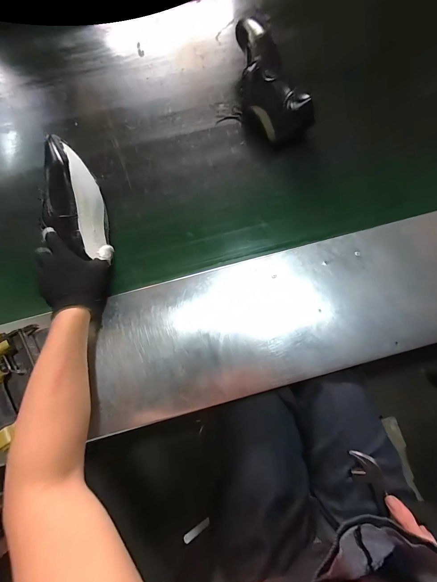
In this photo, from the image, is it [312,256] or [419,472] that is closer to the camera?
[312,256]

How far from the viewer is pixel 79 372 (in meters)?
0.356

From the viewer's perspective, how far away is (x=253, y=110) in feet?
1.800

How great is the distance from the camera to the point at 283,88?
1.684ft

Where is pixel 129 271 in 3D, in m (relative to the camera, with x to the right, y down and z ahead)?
(-0.164, -0.036, 0.487)

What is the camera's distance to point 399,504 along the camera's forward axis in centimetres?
36.8

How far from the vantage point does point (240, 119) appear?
0.594 m

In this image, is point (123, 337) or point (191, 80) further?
point (191, 80)

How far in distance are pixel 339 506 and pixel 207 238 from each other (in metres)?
0.505

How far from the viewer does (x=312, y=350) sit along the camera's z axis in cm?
43.7

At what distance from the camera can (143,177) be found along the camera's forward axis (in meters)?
0.562

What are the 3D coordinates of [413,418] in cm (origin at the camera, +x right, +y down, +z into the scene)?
(84.9, 55.7, 114.8)

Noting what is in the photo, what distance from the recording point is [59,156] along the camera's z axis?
1.555ft

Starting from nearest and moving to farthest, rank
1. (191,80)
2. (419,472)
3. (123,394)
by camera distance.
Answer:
(123,394) < (191,80) < (419,472)

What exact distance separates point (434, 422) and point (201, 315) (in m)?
1.253

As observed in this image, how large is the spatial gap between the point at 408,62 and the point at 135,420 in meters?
2.294

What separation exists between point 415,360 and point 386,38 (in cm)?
177.3

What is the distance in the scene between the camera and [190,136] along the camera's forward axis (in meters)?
0.585

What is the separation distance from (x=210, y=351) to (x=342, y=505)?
31.6cm

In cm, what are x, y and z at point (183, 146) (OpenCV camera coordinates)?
(-7.6, -31.5, 57.5)

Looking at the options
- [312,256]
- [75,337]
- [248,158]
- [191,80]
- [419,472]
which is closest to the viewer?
[75,337]

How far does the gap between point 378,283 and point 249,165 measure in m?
0.343

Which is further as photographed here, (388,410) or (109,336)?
(388,410)
